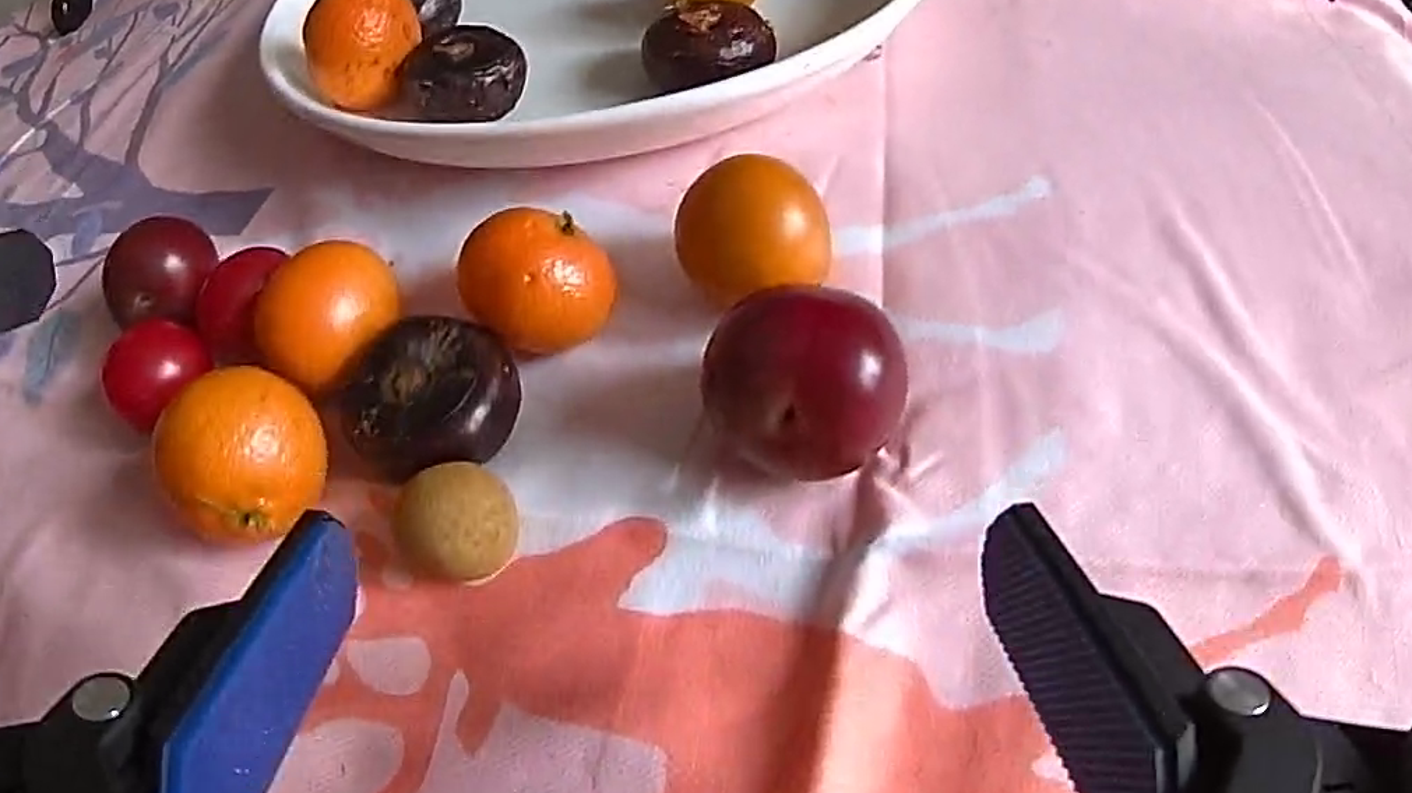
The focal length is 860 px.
Measured in real life, the narrower of the small tan longan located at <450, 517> and the red fruit located at <807, 377> is the small tan longan.
The way the red fruit located at <807, 377> must go, vertically in the frame, to land at the small tan longan is down.
The horizontal direction the red fruit located at <807, 377> must move in the image to reach the small tan longan is left.
